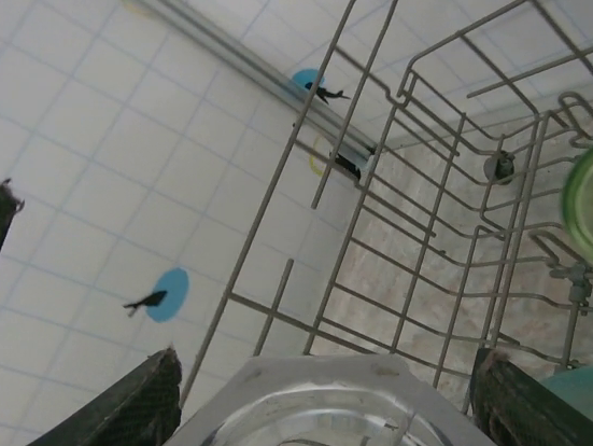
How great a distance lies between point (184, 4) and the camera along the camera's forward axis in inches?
24.15

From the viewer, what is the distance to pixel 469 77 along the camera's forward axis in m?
0.507

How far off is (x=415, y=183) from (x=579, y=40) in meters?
0.249

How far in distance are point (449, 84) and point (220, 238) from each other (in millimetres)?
401

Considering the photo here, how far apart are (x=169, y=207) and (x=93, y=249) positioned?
118mm

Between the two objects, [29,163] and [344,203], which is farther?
[344,203]

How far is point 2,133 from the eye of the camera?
0.547 metres

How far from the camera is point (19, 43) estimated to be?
554 mm

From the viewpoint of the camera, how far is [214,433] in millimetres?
82

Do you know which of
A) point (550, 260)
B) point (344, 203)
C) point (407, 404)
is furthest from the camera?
point (344, 203)

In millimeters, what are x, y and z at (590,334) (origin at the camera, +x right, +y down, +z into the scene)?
(220, 84, 302)

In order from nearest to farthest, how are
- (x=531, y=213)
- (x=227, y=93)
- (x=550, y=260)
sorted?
(x=550, y=260)
(x=531, y=213)
(x=227, y=93)

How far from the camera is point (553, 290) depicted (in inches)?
13.41

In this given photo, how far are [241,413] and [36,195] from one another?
23.10 inches

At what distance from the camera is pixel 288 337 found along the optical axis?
71.8cm

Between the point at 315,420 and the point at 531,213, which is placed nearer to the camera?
the point at 315,420

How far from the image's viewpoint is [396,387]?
0.265 ft

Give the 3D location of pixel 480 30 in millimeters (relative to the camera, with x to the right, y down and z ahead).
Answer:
(197, -206, 437)

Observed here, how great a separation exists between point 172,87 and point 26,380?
0.445 meters

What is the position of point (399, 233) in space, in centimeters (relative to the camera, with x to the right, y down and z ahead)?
(13.8, 1.4, 55.6)

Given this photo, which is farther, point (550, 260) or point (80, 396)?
point (80, 396)

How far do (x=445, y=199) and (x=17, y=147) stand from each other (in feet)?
1.799

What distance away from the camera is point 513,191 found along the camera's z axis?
0.426 m
